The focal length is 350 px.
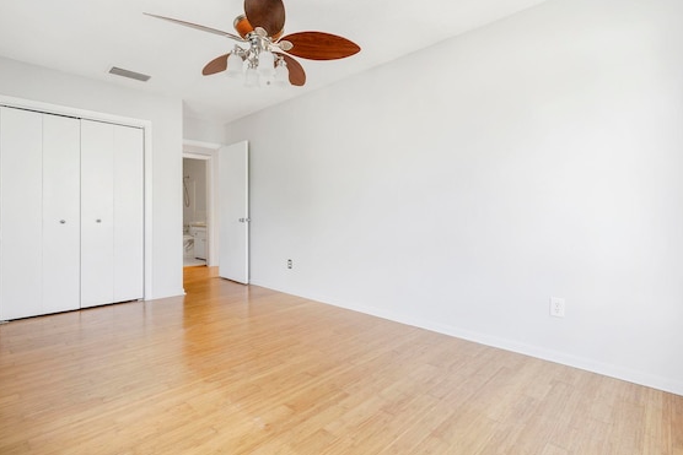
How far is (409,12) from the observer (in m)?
2.47

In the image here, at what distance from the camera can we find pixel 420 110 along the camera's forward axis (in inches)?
122

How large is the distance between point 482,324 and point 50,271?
13.1ft

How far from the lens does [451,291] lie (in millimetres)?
2959

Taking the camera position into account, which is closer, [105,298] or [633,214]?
[633,214]

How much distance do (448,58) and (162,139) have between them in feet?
10.7

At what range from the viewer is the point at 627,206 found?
214 centimetres

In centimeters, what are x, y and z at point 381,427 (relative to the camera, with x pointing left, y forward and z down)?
(-19, 174, 96)

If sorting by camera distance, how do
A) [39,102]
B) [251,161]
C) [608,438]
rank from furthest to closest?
[251,161]
[39,102]
[608,438]

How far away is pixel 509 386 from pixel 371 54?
278 centimetres

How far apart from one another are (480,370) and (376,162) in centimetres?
200

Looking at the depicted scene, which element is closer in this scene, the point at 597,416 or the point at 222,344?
the point at 597,416

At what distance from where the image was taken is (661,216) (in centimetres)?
204

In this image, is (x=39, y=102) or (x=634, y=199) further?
(x=39, y=102)

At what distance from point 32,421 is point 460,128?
3.21 meters

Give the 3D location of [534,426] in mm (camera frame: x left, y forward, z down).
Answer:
(-934, 1761, 958)

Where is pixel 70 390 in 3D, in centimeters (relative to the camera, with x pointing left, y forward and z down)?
(156, 207, 93)

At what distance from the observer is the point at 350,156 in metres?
3.70

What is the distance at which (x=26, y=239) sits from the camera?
3308 mm

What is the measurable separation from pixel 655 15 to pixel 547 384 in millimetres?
2245

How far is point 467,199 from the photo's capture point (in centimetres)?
282

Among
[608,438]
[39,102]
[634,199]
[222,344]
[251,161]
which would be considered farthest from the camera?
[251,161]

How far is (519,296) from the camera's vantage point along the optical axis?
2605 mm
